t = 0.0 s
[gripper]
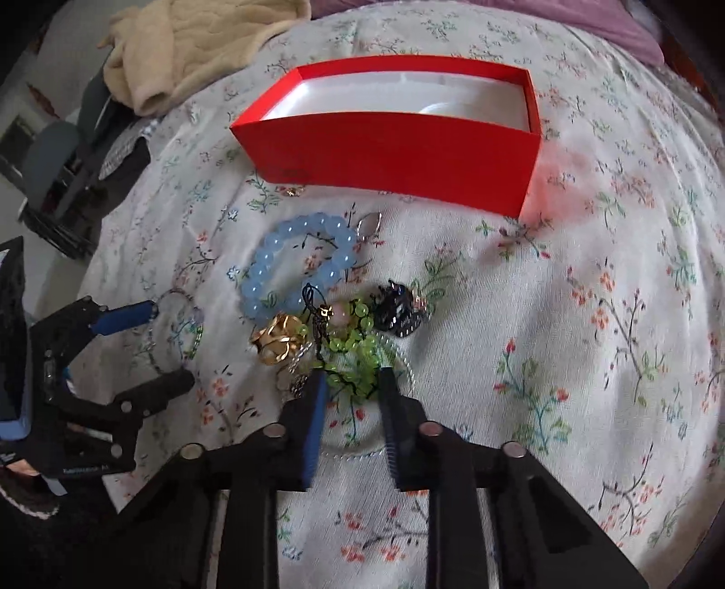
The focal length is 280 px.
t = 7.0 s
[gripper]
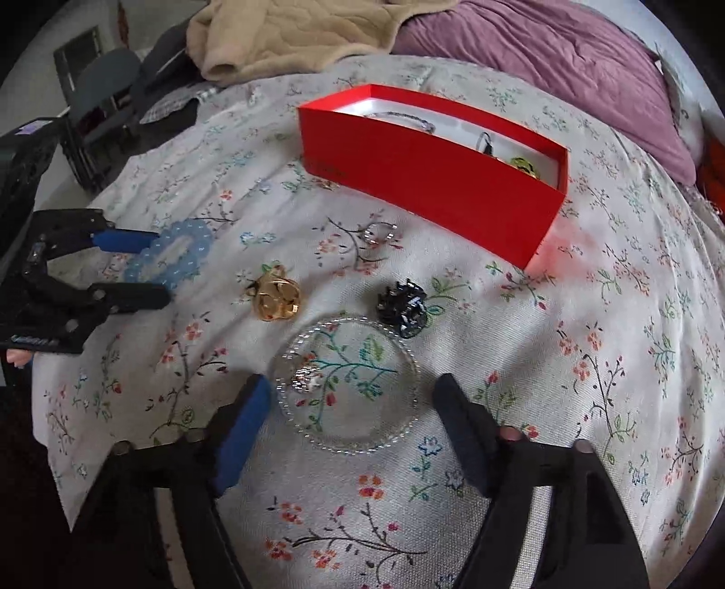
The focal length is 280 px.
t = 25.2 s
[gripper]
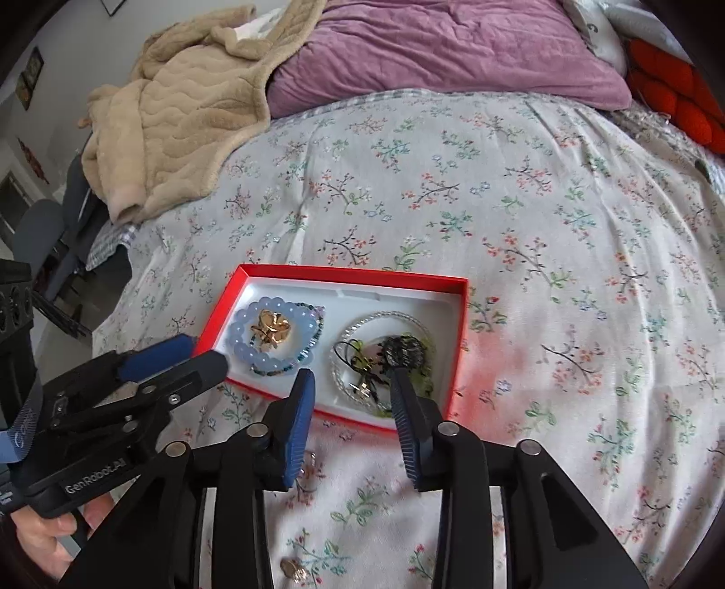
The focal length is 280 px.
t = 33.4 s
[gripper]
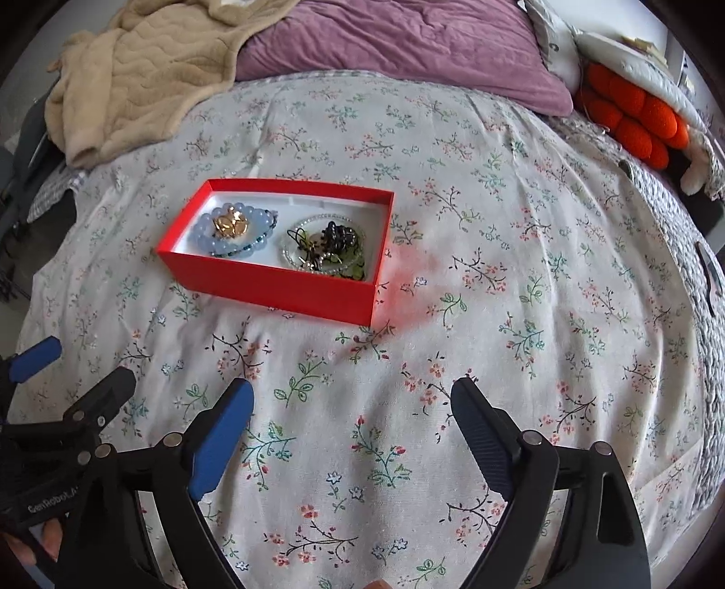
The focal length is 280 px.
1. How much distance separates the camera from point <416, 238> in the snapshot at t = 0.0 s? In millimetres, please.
around 139 mm
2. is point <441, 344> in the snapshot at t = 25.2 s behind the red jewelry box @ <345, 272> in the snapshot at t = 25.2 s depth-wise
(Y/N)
N
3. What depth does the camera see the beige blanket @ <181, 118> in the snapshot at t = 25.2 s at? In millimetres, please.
around 475 mm
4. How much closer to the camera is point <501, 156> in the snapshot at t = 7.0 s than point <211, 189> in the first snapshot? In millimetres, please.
50 mm
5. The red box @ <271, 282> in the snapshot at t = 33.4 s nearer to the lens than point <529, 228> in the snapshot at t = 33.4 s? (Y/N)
Y
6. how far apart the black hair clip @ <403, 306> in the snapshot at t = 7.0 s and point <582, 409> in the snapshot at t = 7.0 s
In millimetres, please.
around 104 mm
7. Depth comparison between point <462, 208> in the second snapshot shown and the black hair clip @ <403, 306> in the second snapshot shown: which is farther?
point <462, 208> in the second snapshot shown
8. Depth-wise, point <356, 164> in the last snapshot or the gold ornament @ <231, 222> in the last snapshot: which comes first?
the gold ornament @ <231, 222> in the last snapshot
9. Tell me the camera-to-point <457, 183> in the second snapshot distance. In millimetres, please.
around 134 mm
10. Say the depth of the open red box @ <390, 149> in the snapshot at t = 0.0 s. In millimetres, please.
around 123 mm
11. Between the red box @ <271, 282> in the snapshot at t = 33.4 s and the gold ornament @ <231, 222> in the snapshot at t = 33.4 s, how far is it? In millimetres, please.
around 73 mm
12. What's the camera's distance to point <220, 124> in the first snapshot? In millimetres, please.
around 269 mm
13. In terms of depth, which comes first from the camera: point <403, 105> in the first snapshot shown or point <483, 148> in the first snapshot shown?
point <483, 148> in the first snapshot shown
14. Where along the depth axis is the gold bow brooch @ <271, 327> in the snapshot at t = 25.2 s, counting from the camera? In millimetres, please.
around 190 mm
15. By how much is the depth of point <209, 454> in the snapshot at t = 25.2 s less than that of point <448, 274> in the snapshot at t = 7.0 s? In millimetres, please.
75 mm
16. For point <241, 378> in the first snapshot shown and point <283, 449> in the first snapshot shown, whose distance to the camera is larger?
point <241, 378> in the first snapshot shown
